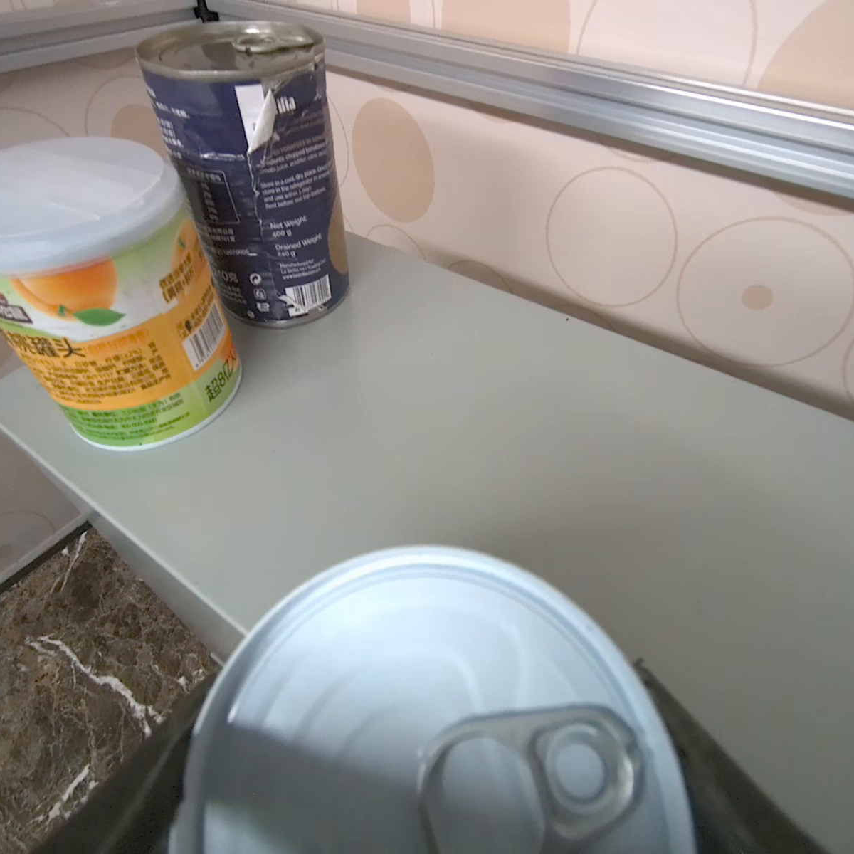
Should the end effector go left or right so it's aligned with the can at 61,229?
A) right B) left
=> B
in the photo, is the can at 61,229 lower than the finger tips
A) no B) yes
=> A
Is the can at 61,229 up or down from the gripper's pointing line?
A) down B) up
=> B
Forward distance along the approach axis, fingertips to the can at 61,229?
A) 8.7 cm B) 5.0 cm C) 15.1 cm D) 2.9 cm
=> A
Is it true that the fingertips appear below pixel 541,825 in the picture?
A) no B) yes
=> A
